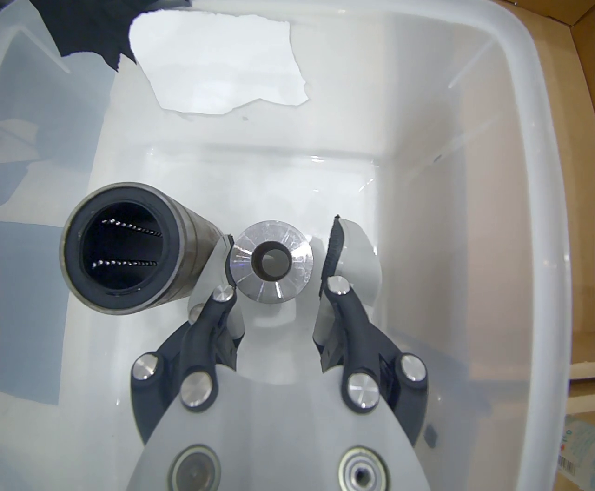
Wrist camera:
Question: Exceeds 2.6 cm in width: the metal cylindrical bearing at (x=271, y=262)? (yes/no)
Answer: Yes.

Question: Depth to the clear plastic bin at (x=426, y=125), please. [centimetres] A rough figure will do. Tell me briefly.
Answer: Around 11 cm.

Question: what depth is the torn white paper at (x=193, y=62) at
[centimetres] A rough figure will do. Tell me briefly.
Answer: It's 9 cm away.

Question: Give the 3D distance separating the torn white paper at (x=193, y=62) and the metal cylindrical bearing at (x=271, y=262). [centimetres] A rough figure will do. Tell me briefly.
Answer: I'd say 9 cm.

